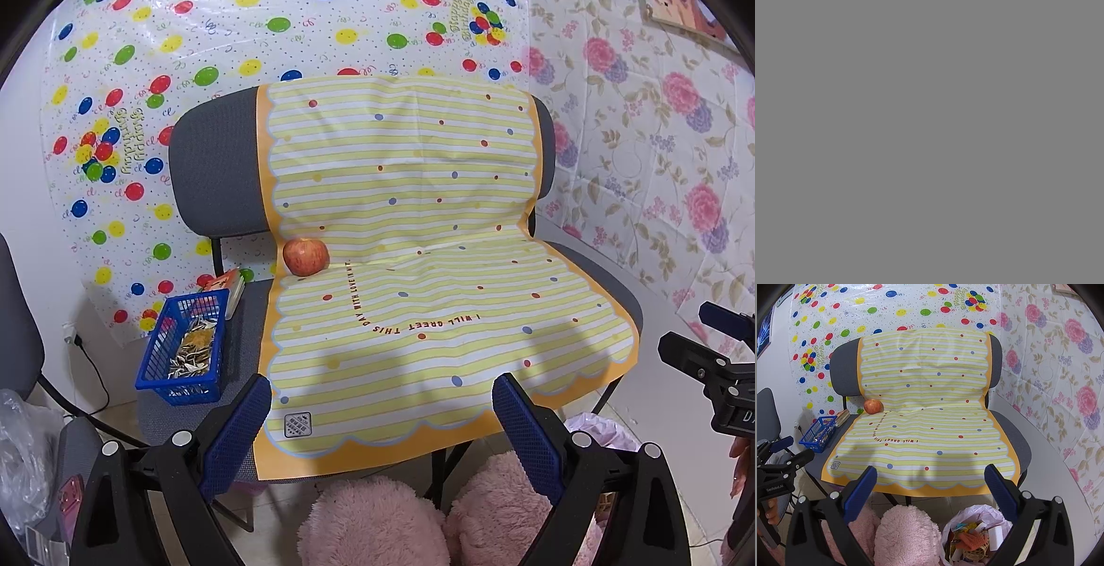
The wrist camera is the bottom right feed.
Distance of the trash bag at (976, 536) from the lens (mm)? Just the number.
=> 344
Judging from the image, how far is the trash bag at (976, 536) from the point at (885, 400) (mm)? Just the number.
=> 669
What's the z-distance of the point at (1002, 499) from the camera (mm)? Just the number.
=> 72
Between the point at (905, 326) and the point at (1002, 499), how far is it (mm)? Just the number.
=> 739
